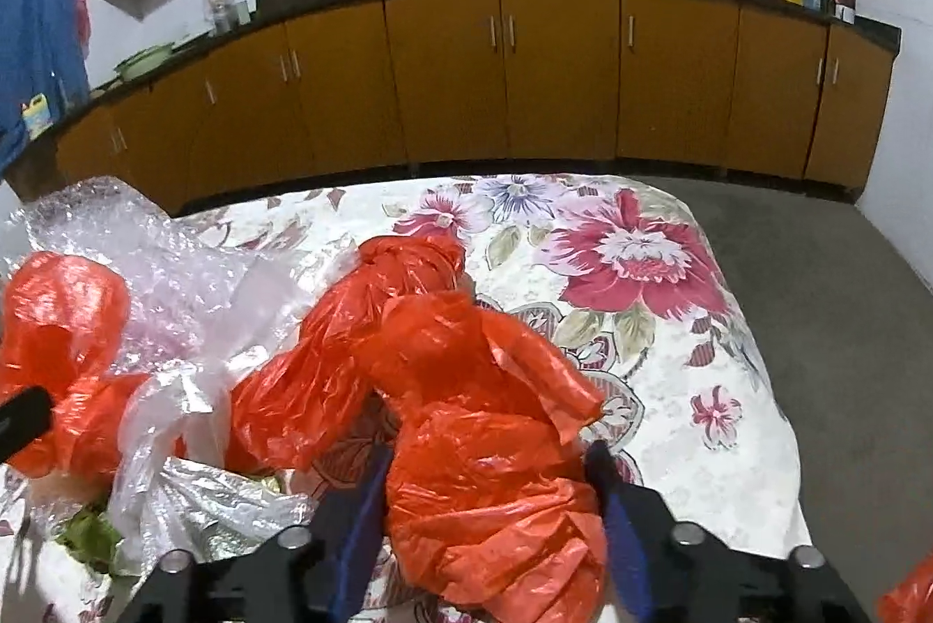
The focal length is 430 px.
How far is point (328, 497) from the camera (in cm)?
8.8
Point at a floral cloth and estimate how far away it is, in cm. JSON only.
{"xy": [633, 254], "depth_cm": 23.0}
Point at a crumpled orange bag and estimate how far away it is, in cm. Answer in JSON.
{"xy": [494, 450], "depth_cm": 9.2}
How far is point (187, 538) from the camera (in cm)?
10.5
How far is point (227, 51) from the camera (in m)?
1.11
